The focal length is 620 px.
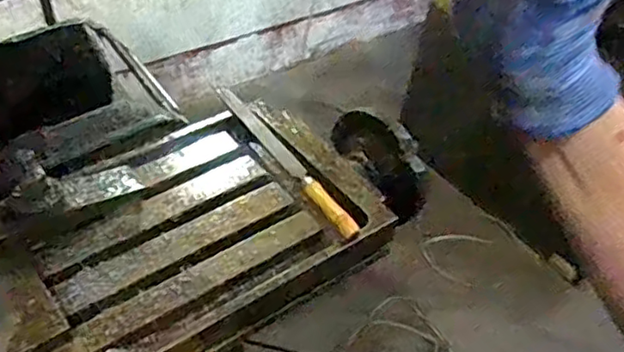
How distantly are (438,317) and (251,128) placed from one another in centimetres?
103.4

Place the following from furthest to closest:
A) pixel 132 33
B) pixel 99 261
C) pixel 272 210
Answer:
pixel 132 33
pixel 272 210
pixel 99 261

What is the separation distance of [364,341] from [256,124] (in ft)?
3.118

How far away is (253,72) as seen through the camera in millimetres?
2304

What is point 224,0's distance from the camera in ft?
6.676

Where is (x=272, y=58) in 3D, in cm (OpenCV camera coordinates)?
(-15.4, -43.0, 232.3)

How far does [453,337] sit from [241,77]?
1.192 meters

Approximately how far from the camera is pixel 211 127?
2.351 feet

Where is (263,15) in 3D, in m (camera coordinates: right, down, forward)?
(-0.175, -0.555, 2.193)

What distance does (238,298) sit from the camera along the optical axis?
22.58 inches

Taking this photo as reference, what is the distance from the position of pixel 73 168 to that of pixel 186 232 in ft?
0.476

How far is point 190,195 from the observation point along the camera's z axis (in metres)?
0.632

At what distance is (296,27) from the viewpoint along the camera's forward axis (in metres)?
2.318

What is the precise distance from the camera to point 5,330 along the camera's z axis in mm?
483

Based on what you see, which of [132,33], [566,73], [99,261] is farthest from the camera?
[132,33]

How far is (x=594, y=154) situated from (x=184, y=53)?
1893mm

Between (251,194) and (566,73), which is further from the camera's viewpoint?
(251,194)

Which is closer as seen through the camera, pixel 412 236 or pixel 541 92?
pixel 541 92

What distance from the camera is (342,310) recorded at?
1544 millimetres

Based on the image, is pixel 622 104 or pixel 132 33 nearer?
pixel 622 104

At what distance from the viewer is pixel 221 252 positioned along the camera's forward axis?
58.7 cm

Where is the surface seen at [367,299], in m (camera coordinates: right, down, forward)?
(0.136, 0.309, 1.565)

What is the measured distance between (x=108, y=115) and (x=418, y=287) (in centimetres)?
109.2
